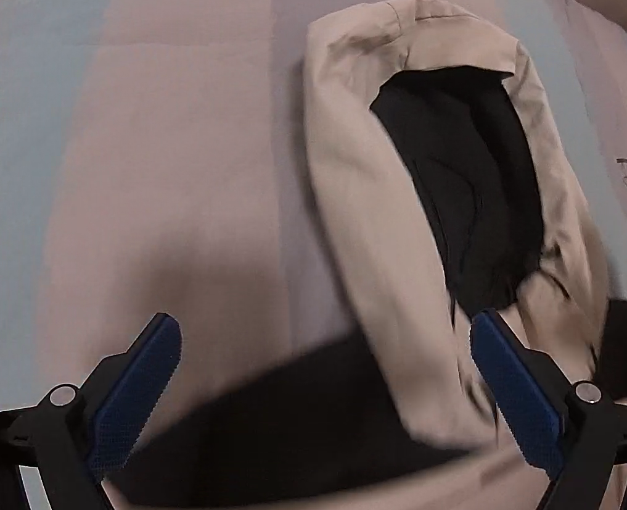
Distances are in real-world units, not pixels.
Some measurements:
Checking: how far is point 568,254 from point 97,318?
I'd say 313 mm.
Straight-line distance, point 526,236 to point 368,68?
About 166 mm.
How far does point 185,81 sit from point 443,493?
Looks like 332 mm.
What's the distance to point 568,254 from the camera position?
Looks like 230 mm.
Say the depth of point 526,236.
Around 244 mm.
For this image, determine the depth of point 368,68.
Close to 239 mm.
